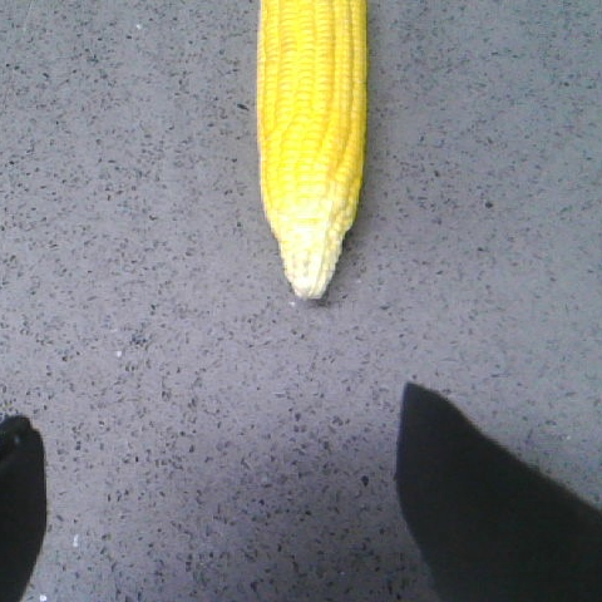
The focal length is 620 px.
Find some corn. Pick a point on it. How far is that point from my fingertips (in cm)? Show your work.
Where the fingertips would meet: at (228, 456), depth ≈ 11.7 cm
Corn: at (312, 40), depth ≈ 27.3 cm
Forward = object depth - fingertip depth = 27.3 - 11.7 = 15.6 cm
Right of the fingertips ≈ 4.1 cm
Down from the fingertips ≈ -14.0 cm
Distance = sqrt(forward^2 + right^2 + down^2) = sqrt(15.6^2 + 4.1^2 + (-14.0)^2) = 21.4 cm
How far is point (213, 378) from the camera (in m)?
0.252
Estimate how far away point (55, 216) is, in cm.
29.0
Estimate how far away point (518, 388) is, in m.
0.247
